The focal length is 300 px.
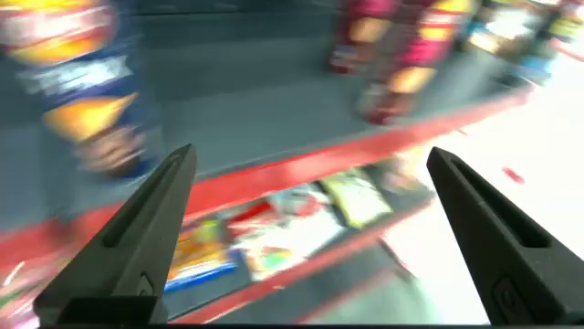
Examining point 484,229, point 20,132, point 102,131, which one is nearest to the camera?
point 484,229

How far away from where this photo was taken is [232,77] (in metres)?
0.464

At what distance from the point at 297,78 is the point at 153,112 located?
235 millimetres

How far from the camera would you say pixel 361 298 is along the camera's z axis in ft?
3.960

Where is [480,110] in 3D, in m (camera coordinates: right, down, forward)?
(0.352, -0.114, 0.555)

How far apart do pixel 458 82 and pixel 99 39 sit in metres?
0.622

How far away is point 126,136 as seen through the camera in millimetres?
249

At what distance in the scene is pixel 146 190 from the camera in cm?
9.5

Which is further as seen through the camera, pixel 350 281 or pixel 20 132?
pixel 350 281

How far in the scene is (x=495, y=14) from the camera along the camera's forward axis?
2.081 ft

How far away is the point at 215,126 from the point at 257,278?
41.3 cm

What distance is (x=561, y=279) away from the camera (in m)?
0.071

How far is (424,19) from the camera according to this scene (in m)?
0.348

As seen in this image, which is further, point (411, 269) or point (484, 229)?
point (411, 269)

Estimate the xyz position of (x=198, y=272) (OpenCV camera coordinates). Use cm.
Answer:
(-19.5, 21.2, 62.0)

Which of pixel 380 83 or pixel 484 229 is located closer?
pixel 484 229

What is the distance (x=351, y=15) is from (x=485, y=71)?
398mm

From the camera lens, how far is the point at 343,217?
2.703 ft

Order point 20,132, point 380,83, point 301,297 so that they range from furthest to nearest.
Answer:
1. point 301,297
2. point 380,83
3. point 20,132

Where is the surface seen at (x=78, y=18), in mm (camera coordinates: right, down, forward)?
(-131, -94, 181)

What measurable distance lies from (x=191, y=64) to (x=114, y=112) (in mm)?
272

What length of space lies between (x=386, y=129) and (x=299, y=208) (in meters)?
0.387

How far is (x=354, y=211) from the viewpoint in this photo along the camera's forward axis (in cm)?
82.9
